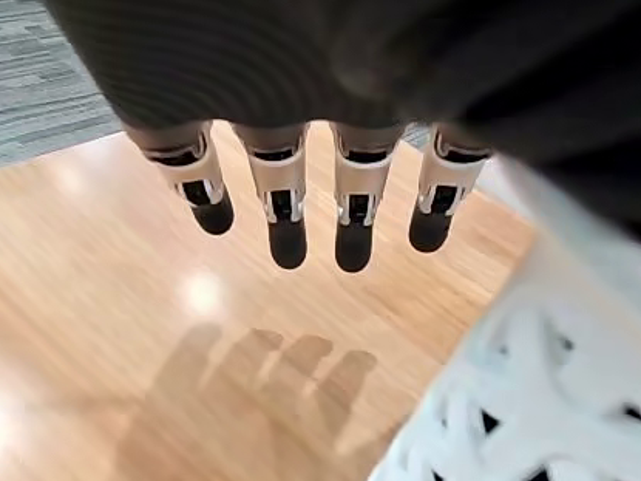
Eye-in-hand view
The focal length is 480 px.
> How far from point (420, 333) is point (518, 449)?
(1) 32.2 in
(2) 15.5 in
(3) 7.4 in
(4) 67.0 in
(3)
> what is distance of point (420, 333) to the camera
(1) 25.1 in
(2) 10.2 in
(3) 16.0 in
(4) 6.5 in
(2)
> is point (386, 8) closer than 1.6 in to the camera
(1) Yes
(2) No
(2)
> Need depth of point (518, 449) from the camera.
(1) 2.9 in
(2) 4.8 in
(3) 1.0 in
(4) 1.7 in
(1)
> Straight-line distance, point (542, 232) to point (365, 181)?
(1) 24.4 in
(2) 3.3 in
(3) 6.4 in
(4) 12.5 in
(2)
> Point (544, 455) and point (365, 181): which is further from the camera?
(1) point (544, 455)
(2) point (365, 181)
(2)
